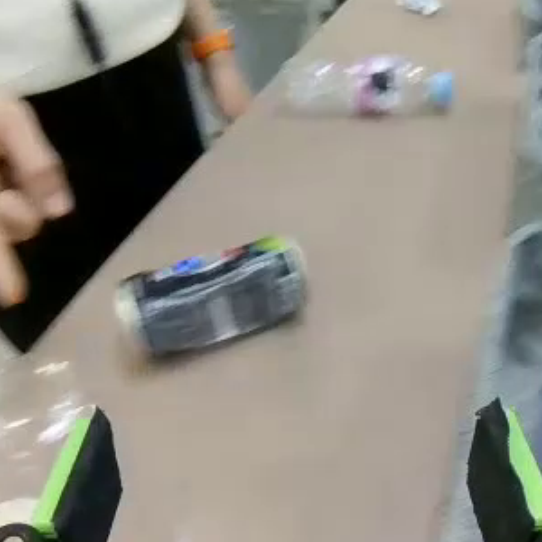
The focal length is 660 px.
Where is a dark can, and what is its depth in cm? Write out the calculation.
Pixel: (215, 299)
Opposite edges: (121, 325), (304, 273)
Size in pixels = sqrt((304 - 121)^2 + (325 - 273)^2) = 190 px
Real size: about 11.5 cm
Distance from the camera = focal length * real size / size in pixels = 660 * 11.5 / 190 = 39.9 cm
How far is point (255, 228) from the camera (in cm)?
50.7
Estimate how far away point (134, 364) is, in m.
0.41
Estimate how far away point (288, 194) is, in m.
0.54
